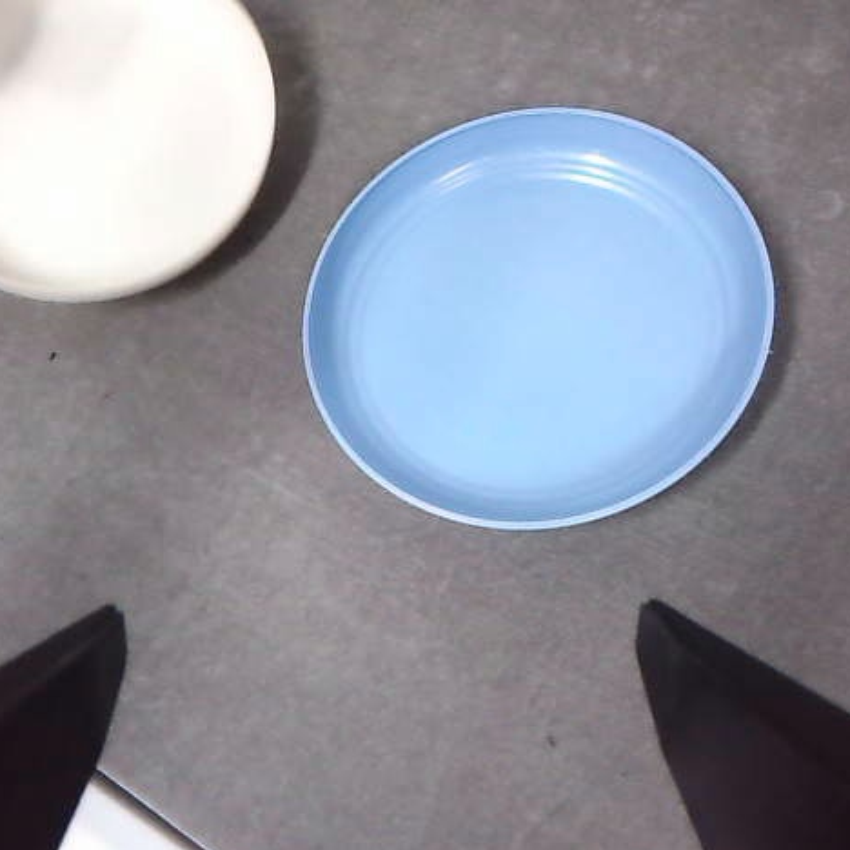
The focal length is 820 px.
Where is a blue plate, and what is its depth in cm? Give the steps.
Position in the image: (540, 309)
Opposite edges: (304, 318), (774, 318)
Size in the image = 774 − 304 = 470 px
Actual size ≈ 20.0 cm
Distance = focal length × actual size ÷ size in the image = 820 × 20.0 ÷ 470 = 34.9 cm
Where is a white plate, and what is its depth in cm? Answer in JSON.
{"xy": [86, 148], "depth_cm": 47.0}
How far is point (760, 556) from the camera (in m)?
0.322
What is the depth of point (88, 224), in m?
0.450
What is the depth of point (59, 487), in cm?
41.0
